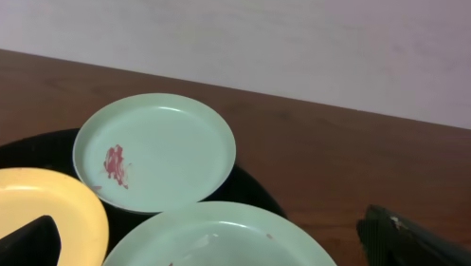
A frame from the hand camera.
the pale plate at pixel 153,147 left-right offset from the gripper axis - Left 0.059 m
left/right shift for the yellow plate at pixel 0,199 - Left 0.195 m
the yellow plate at pixel 0,199 along-axis offset from fingertips - 0.164 m
